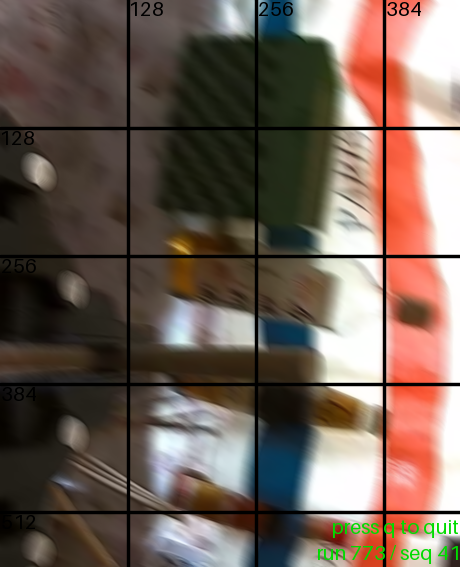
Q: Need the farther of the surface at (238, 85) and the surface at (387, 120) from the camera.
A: surface at (387, 120)
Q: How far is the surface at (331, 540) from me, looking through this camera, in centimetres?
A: 39.7
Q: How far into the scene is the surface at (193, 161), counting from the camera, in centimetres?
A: 31.6
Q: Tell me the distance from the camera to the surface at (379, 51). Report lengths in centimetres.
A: 32.9
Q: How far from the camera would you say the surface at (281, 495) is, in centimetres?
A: 35.3
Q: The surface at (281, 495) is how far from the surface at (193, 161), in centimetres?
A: 34.1
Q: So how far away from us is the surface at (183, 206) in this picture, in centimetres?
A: 32.4
